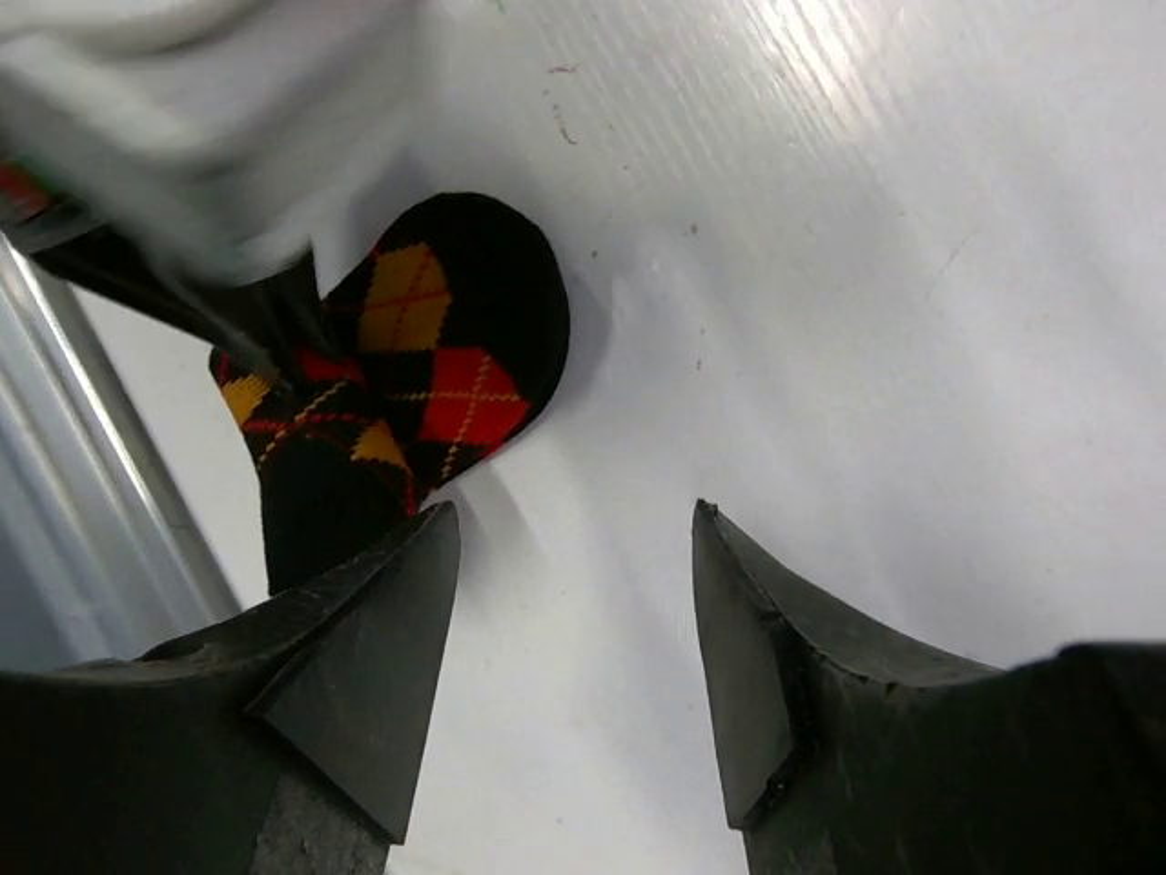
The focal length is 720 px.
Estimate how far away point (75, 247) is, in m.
0.171
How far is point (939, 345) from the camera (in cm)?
19.3
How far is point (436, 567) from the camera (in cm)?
13.2
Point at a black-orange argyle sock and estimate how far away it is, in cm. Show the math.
Pixel: (450, 314)
Edges: (404, 215), (515, 435)
Size in the image = sqrt((515 - 404)^2 + (435 - 215)^2) = 246 px
Physical size: about 7.7 cm
Depth = focal length * physical size / size in the image = 720 * 7.7 / 246 = 22.5 cm
